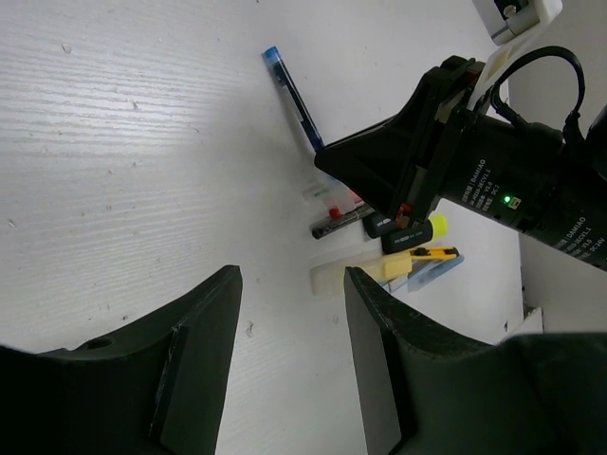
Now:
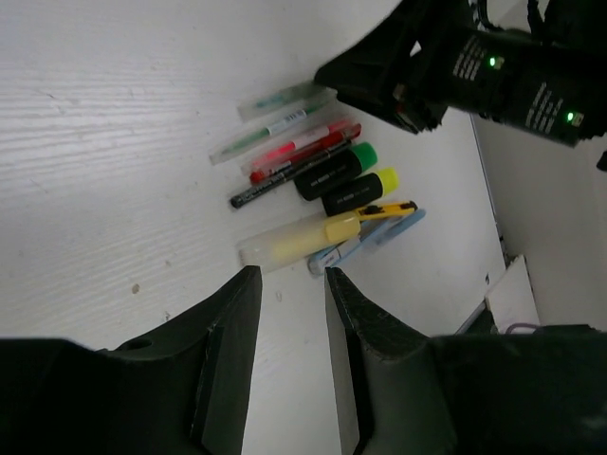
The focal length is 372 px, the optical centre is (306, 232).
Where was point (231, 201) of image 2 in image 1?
[313, 232]
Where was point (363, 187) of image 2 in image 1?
[418, 230]
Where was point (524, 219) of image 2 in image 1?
[548, 275]
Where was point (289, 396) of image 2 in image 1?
[331, 408]
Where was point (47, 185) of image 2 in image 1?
[186, 204]
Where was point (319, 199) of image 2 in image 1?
[379, 238]
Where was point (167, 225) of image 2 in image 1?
[263, 247]
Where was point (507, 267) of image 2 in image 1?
[525, 318]
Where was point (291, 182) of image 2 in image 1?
[360, 220]
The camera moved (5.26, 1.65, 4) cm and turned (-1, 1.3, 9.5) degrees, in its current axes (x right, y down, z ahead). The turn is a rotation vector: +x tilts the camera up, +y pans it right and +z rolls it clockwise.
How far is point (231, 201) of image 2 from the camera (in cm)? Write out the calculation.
In image 1: (313, 232)
Lens distortion: small
Corrected for the turn = (313, 232) rotated by (1, -1.3, -9.5) degrees = (304, 225)
Disparity in x = 304 - 231 = 73 px
Pixels from centre = 304 - 306 = -2 px
Depth = (focal length * move right - pixels from centre * move ahead) / disparity = (372 * 5.26 - (-2) * 4) / 73 = (1956.72 - (-8)) / 73 = 1964.72 / 73 = 26.9 cm
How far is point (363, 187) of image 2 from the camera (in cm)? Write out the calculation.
In image 1: (418, 230)
Lens distortion: small
Corrected for the turn = (418, 230) rotated by (1, -1.3, -9.5) degrees = (407, 206)
Disparity in x = 407 - 363 = 44 px
Pixels from centre = 407 - 306 = 101 px
Depth = (focal length * move right - pixels from centre * move ahead) / disparity = (372 * 5.26 - 101 * 4) / 44 = (1956.72 - 404) / 44 = 1552.72 / 44 = 35.3 cm
